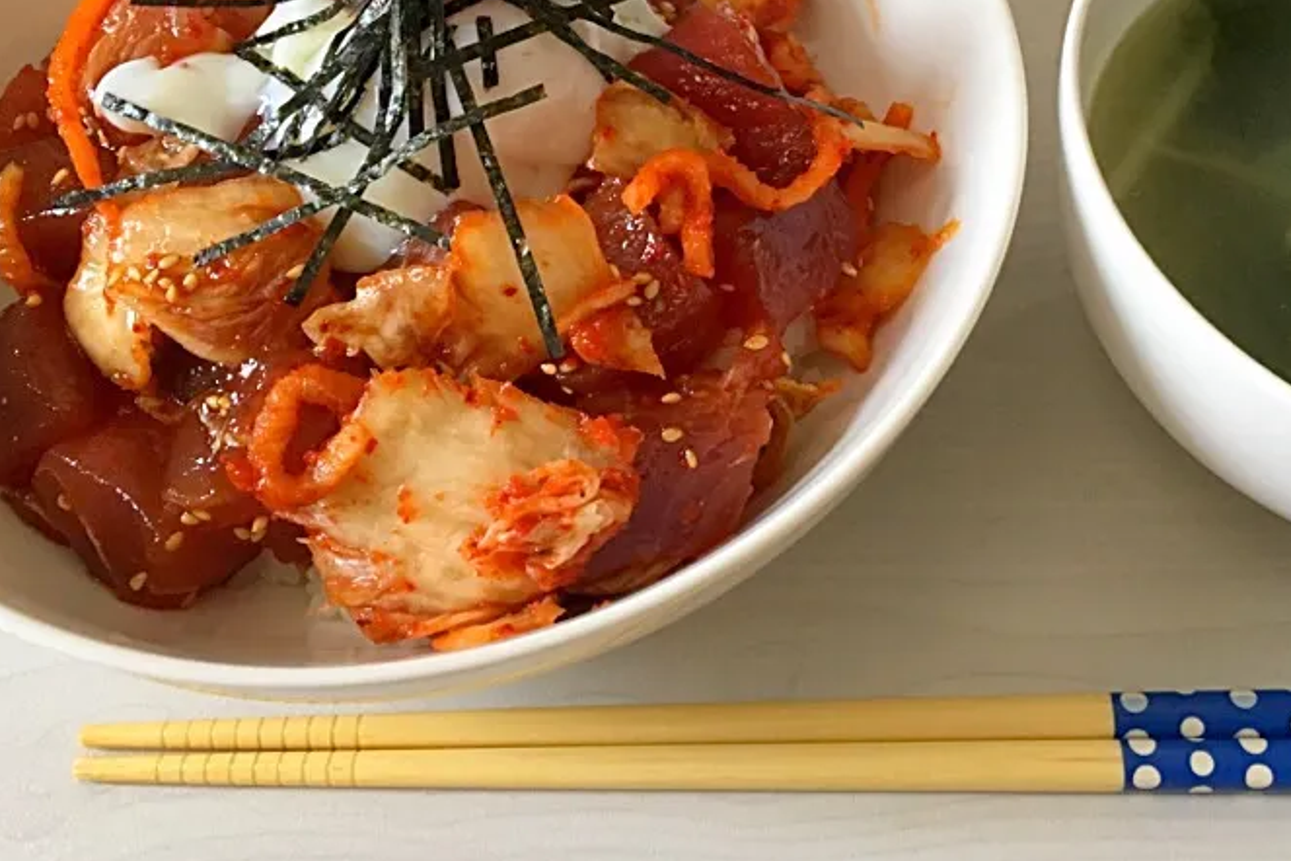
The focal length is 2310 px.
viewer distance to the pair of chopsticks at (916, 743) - 0.33m
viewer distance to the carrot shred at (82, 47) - 0.35m
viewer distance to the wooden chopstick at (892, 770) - 0.32m
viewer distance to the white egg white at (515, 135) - 0.34m
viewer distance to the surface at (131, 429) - 0.33m
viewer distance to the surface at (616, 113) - 0.35m
